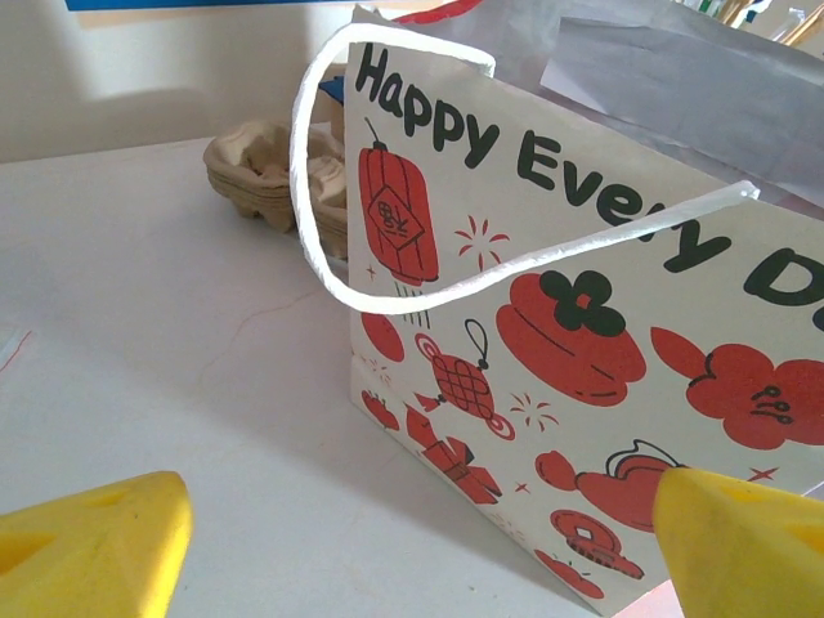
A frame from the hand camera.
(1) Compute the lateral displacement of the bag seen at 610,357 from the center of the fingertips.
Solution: right 0.066 meters
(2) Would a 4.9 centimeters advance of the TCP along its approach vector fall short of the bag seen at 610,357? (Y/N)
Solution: Y
